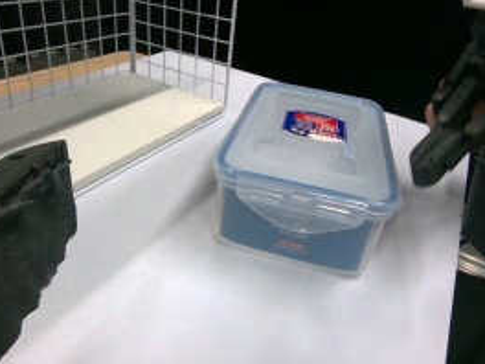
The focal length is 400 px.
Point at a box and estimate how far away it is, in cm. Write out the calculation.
Location: (307, 177)
Edges: (219, 151), (399, 199)
Size in the image = √((399 − 219)² + (199 − 151)²) = 186 px
Actual size ≈ 12.1 cm
Depth = focal length × actual size ÷ size in the image = 400 × 12.1 ÷ 186 = 26.0 cm
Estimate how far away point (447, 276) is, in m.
0.286
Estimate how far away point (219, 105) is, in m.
0.485
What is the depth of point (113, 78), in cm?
52.6
